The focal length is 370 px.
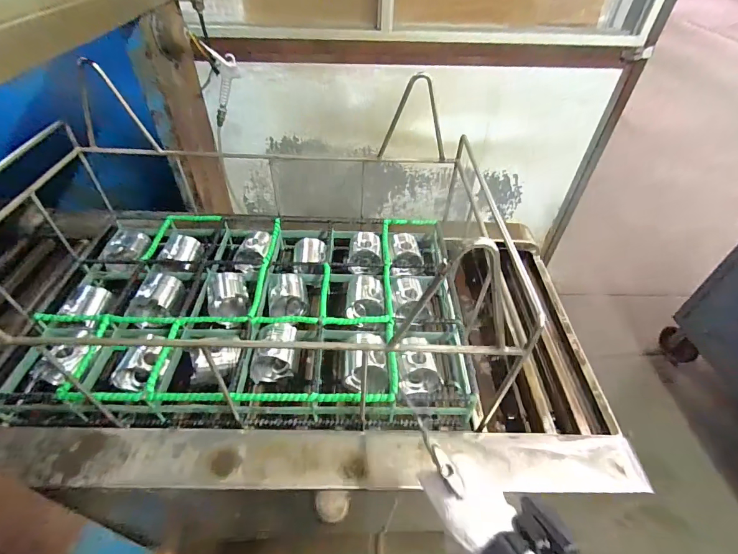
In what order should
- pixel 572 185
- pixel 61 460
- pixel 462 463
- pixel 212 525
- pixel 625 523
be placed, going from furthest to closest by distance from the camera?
1. pixel 572 185
2. pixel 625 523
3. pixel 212 525
4. pixel 61 460
5. pixel 462 463

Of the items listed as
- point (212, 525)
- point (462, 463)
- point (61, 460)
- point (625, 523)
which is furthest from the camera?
point (625, 523)

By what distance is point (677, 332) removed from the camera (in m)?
1.553

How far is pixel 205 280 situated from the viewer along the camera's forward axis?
796mm

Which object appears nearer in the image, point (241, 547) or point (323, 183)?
point (241, 547)

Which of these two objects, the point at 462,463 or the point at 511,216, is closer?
the point at 462,463

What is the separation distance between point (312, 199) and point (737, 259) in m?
1.521

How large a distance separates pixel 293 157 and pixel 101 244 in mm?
719

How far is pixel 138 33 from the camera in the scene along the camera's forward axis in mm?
763

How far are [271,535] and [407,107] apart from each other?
146.6cm

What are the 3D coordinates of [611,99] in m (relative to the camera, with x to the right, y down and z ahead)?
(0.816, -0.596, 1.260)

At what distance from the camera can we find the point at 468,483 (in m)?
0.434

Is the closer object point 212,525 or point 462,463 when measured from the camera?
point 462,463

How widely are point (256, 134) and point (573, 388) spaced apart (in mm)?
1217

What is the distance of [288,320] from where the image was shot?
0.714 m

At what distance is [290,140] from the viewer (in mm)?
1361

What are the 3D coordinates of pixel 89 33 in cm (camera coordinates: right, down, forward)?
(-51.9, -45.3, 69.6)

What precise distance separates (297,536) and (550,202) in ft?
4.892

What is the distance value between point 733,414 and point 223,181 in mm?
2037

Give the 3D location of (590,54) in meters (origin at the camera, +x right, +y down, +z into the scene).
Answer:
(0.696, -0.700, 1.178)

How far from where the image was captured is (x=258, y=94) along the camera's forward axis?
1243mm

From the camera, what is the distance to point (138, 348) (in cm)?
64.7

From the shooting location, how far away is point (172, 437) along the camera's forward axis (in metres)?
0.580
